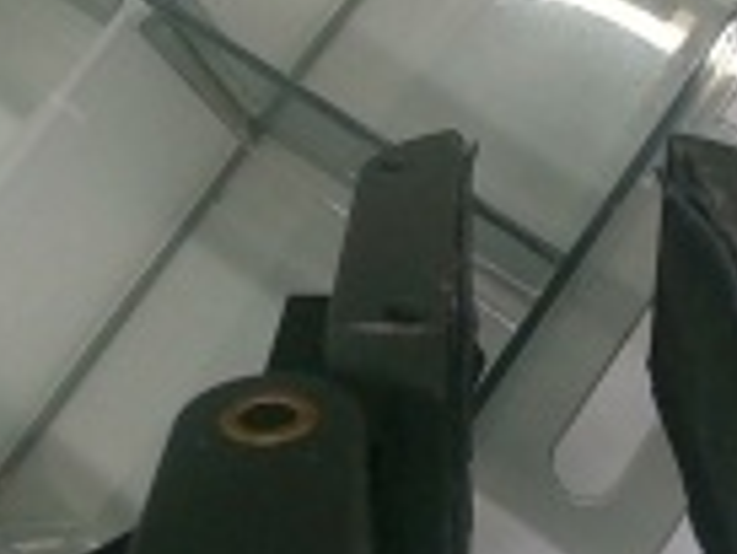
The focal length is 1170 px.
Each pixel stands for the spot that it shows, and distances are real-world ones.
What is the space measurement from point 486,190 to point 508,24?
2.2cm

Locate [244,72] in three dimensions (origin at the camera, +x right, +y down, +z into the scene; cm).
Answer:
(-1.2, -2.0, 11.5)

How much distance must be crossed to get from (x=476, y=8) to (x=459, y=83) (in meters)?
0.01

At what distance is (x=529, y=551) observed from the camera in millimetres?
137

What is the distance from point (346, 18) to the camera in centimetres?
15.1

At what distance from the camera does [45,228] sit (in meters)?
0.12

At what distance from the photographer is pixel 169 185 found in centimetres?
14.0

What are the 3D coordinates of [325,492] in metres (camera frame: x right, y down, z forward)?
(-0.002, 0.012, 0.064)

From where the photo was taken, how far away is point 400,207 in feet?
0.29

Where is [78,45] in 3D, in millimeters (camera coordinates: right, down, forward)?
(-38, -31, 157)

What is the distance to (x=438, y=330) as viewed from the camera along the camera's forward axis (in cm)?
7.2

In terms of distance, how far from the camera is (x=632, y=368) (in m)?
0.14

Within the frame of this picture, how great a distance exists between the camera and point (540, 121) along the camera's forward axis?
14.5 cm

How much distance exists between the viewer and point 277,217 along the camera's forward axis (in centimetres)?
14.8
